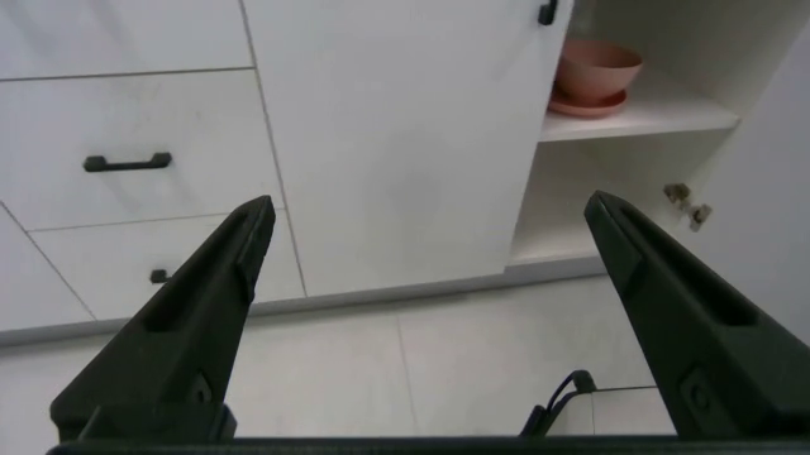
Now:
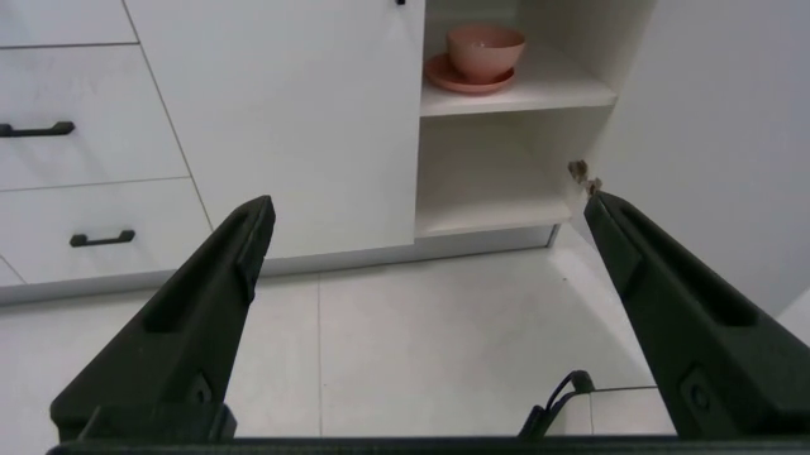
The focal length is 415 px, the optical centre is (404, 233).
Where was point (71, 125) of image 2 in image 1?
[168, 157]
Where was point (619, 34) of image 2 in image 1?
[746, 52]
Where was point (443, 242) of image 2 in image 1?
[527, 268]
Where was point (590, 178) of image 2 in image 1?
[694, 204]
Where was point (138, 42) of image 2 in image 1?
[254, 66]
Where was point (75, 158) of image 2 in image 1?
[167, 191]
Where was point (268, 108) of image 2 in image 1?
[382, 135]
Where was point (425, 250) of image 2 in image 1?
[508, 277]
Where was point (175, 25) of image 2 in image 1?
[297, 48]
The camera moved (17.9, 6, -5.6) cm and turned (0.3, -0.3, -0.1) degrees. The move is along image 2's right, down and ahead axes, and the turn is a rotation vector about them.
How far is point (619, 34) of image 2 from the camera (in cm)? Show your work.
In image 1: (746, 52)
Lens distortion: small
Without the rotation = (746, 52) rotated by (-0.3, 0.3, 0.1) degrees = (749, 54)
Parallax in x = 749 - 619 = 130 px
Pixels from centre = 749 - 404 = 345 px
Depth = (focal length * move right - pixels from centre * move ahead) / parallax = (415 * 17.9 - 345 * (-5.6)) / 130 = (7428.5 - (-1932)) / 130 = 9360.5 / 130 = 72.0 cm
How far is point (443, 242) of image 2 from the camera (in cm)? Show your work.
In image 1: (527, 268)
Lens distortion: small
Without the rotation = (527, 268) rotated by (-0.3, 0.3, 0.1) degrees = (529, 270)
Parallax in x = 529 - 443 = 86 px
Pixels from centre = 529 - 404 = 125 px
Depth = (focal length * move right - pixels from centre * move ahead) / parallax = (415 * 17.9 - 125 * (-5.6)) / 86 = (7428.5 - (-700)) / 86 = 8128.5 / 86 = 94.5 cm
